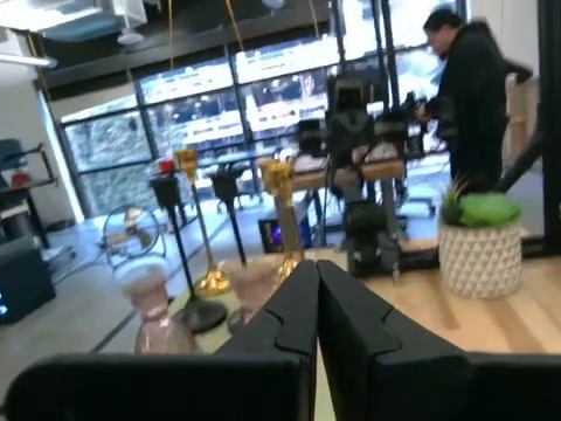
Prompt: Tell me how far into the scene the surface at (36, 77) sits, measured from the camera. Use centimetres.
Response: 500.3 centimetres

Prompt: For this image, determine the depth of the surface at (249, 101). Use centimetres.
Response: 460.4 centimetres

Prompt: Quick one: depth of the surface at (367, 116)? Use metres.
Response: 0.653 metres

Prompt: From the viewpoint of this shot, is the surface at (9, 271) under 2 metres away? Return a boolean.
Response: false

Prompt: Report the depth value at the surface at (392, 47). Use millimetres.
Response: 3903 millimetres

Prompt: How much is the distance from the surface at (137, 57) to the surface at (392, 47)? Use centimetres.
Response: 306.3 centimetres

